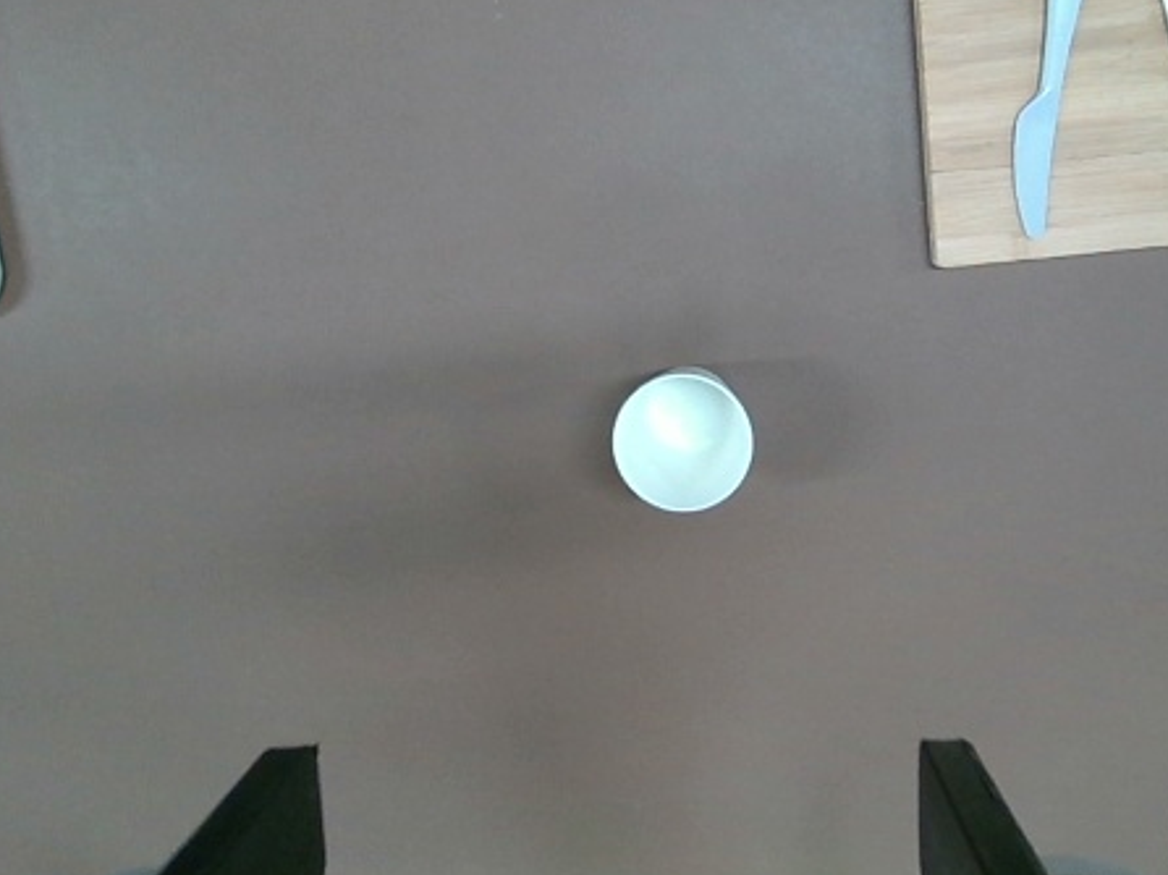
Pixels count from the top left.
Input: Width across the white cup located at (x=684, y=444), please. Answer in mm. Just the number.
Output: 79
